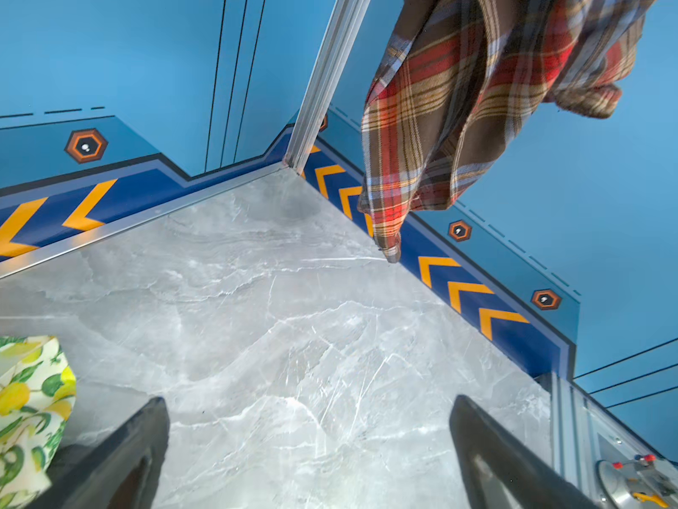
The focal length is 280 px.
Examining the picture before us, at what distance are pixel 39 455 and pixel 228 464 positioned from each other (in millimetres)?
178

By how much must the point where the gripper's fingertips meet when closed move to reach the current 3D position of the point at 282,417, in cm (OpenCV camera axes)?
(-6.2, 13.8, 25.4)

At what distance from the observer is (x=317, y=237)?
57.6cm

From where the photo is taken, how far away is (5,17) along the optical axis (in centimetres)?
20.9

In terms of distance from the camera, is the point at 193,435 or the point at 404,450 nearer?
the point at 193,435

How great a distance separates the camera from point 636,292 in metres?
0.533

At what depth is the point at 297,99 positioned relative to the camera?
62.4 cm

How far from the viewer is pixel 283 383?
1.226 feet

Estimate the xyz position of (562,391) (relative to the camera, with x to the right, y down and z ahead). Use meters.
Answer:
(0.442, 0.257, 0.621)

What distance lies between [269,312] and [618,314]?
61.4cm

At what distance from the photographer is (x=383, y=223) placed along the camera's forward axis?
0.261 m

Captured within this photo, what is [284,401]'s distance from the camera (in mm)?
360

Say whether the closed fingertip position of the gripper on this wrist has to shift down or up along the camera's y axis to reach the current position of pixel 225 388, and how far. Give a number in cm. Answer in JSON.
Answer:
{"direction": "down", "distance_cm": 10.3}

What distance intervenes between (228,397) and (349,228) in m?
0.406

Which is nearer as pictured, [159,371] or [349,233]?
[159,371]

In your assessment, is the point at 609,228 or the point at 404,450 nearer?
the point at 404,450

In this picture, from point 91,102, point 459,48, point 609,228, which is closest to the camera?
point 459,48

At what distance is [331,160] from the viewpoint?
708mm

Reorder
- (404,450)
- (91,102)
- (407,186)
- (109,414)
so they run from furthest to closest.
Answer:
(404,450) → (91,102) → (109,414) → (407,186)

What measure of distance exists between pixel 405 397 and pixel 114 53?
0.561 meters

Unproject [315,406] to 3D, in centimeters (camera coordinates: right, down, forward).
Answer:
(-3.4, 18.7, 37.4)

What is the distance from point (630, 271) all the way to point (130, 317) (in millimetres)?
768

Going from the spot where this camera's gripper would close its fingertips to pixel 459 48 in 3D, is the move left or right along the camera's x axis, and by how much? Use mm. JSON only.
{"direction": "right", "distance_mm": 93}

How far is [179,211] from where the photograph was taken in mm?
460

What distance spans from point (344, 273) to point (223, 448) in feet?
1.071

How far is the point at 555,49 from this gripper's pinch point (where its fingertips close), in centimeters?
25.6

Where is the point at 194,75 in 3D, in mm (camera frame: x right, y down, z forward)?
(-208, -239, 384)
